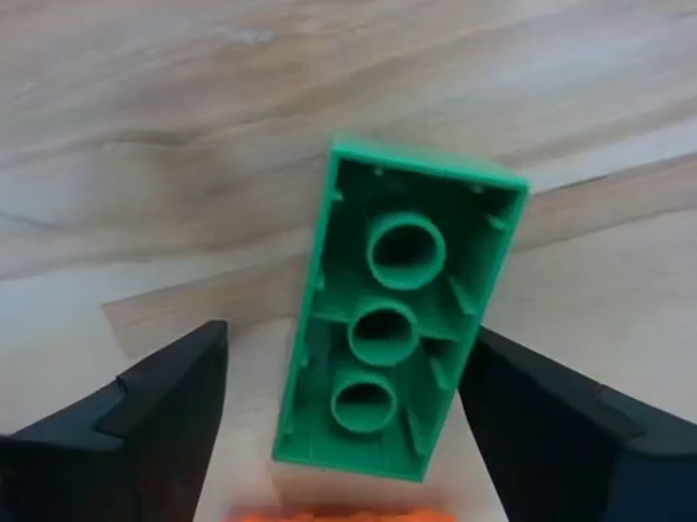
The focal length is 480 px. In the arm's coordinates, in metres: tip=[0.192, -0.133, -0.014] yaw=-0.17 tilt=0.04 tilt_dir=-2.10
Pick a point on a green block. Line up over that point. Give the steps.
Green block: at (411, 186)
Going straight down, the gripper lands at: (349, 345)
Error right in the picture ≈ 0.010 m
Error up in the picture ≈ 0.039 m
Picture right, in the arm's axes = (cos(yaw), sin(yaw)) = (cos(-0.17), sin(-0.17)) = (0.986, -0.169)
Picture up, in the arm's axes = (-sin(yaw), cos(yaw)) = (0.169, 0.986)
Move = error right * picture right + error up * picture up = 0.010 * (0.986, -0.169) + 0.039 * (0.169, 0.986) = (0.016, 0.037) m
New position = tip + move = (0.192, -0.133) + (0.016, 0.037) = (0.208, -0.096) m
Distance to move = sqrt(0.016^2 + 0.037^2) = 0.040 m
Lined up before the move (within 0.02 m)? 0.040 >= 0.02, so no
